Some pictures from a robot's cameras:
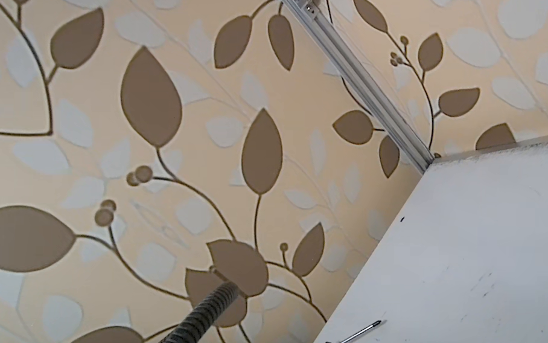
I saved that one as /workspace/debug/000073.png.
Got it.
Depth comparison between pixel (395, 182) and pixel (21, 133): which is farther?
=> pixel (395, 182)
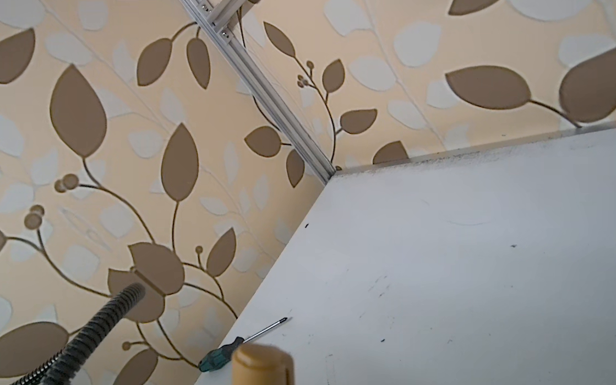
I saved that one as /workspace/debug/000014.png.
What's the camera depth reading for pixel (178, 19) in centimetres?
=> 78.8
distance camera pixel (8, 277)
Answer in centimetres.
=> 56.3
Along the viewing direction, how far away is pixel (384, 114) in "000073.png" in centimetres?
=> 88.6
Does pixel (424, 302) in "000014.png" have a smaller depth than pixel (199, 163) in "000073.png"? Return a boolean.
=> True
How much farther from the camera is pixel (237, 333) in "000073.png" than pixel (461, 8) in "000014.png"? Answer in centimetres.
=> 21.0
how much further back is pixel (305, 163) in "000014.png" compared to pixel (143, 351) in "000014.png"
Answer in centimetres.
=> 27.9
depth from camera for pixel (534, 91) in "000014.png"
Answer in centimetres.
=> 57.6
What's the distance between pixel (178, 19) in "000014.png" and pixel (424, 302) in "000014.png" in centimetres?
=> 70.4
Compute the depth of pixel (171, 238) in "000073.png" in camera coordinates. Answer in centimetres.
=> 74.3
